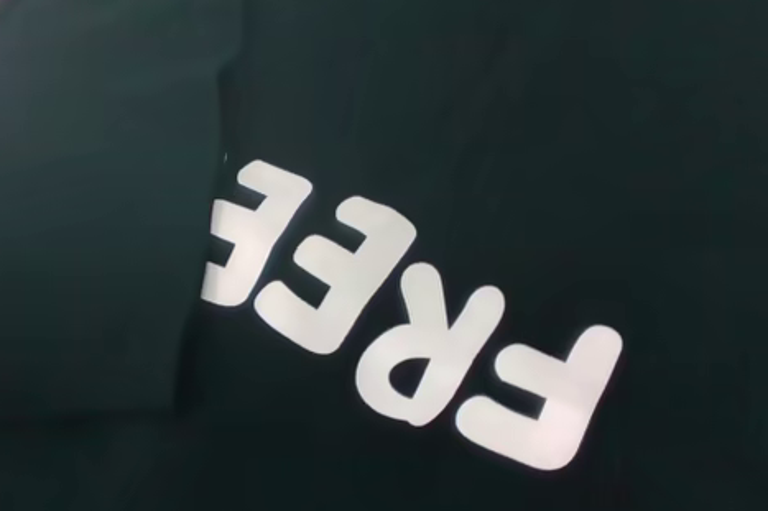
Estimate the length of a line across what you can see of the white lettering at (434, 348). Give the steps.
Actual span ≈ 2.7 cm
Edge pixels: (392, 327), (470, 366)
Apparent span = √((470 - 392)² + (366 - 327)²) = 87 px
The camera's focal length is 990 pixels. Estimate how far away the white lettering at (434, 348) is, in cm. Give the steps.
Depth = focal length × actual span / apparent span = 990 × 2.7 / 87 = 30.7 cm
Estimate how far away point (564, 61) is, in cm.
33.3
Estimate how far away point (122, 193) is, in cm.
35.7
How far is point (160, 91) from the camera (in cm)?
37.4
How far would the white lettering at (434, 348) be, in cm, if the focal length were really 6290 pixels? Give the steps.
Depth = focal length × actual span / apparent span = 6290 × 2.7 / 87 = 195.2 cm
